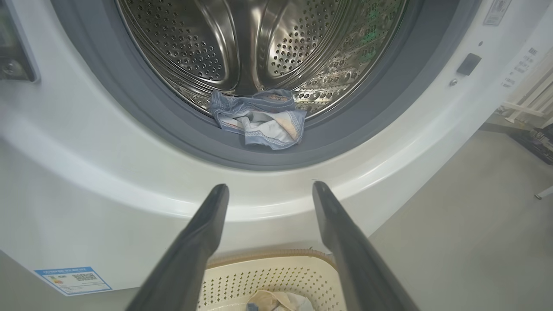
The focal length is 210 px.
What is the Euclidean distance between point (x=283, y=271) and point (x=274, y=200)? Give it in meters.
I'd say 0.168 m.
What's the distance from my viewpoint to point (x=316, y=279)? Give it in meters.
0.376 m or so.
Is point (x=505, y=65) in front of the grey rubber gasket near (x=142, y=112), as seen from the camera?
No.
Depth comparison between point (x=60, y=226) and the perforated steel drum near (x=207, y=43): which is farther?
Looks like the perforated steel drum near (x=207, y=43).
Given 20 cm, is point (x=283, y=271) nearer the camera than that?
No.
